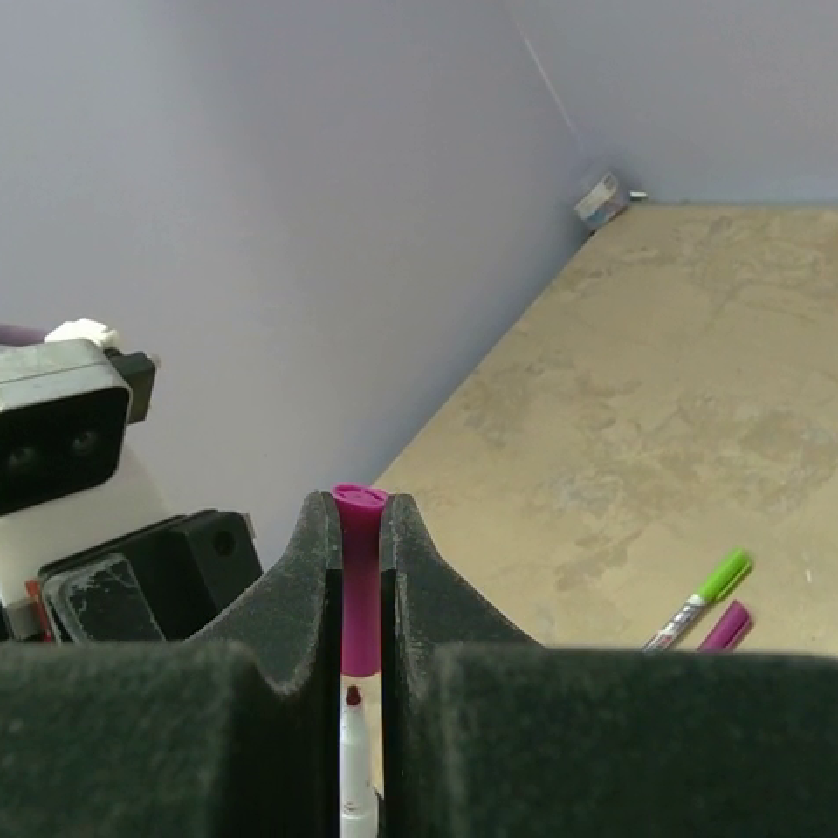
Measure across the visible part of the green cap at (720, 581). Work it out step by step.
Actual size ≈ 4.1 cm
Endpoints: (703, 598), (748, 554)
Size in pixels = √((748 − 703)² + (598 − 554)²) = 63 px
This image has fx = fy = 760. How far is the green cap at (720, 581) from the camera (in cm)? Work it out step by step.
Depth = focal length × actual size / size in pixels = 760 × 4.1 / 63 = 49.5 cm
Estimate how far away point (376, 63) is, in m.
0.73
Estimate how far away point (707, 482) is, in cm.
54.8
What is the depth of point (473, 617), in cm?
8.5
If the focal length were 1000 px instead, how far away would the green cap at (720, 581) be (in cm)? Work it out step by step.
Depth = focal length × actual size / size in pixels = 1000 × 4.1 / 63 = 65.1 cm
